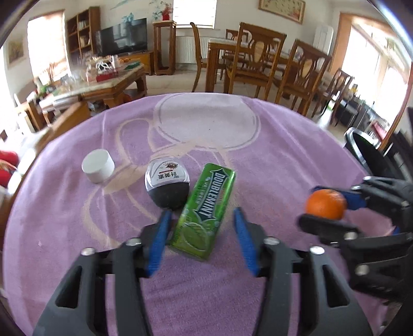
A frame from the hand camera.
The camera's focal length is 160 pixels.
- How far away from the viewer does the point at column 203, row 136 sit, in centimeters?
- It's about 19.2 centimeters away.
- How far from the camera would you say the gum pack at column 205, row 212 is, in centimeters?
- It's roughly 11.3 centimeters from the lens.
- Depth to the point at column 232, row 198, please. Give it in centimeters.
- Estimated at 14.3 centimeters.
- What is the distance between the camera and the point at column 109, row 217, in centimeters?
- About 12.2 centimeters.
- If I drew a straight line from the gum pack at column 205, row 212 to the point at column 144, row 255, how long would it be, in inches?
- Best guess: 2.1 inches.
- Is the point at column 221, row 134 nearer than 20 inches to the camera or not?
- yes
